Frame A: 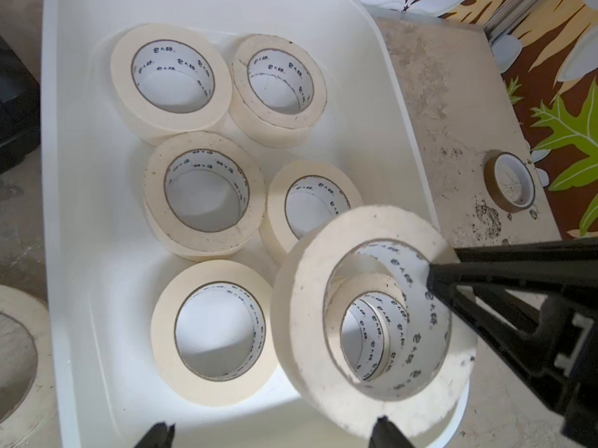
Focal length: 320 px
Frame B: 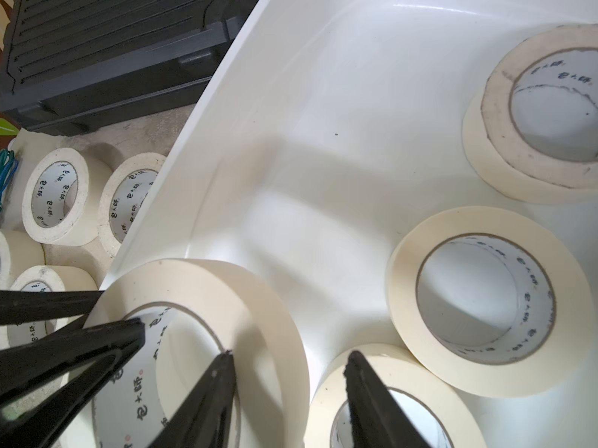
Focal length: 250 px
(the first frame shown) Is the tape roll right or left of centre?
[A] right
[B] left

[B] left

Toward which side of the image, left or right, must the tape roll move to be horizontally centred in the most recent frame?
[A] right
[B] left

[B] left

